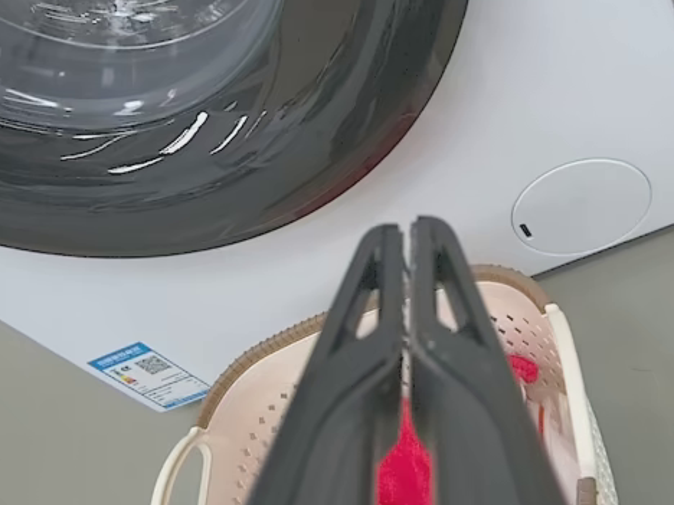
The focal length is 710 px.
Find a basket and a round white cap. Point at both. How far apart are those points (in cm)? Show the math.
Basket: pixel (238, 426), depth ~ 56.6 cm
Round white cap: pixel (581, 205), depth ~ 58.5 cm
Offset across the image ~ 33.1 cm
Depth offset = 58.5 - 56.6 = 1.9 cm
Distance = sqrt(offset across the image**2 + depth offset**2) = sqrt(33.1**2 + 1.9**2) = 33.2 cm
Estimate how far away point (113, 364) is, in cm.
69.9
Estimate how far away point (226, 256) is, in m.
0.593
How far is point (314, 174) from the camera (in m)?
0.481
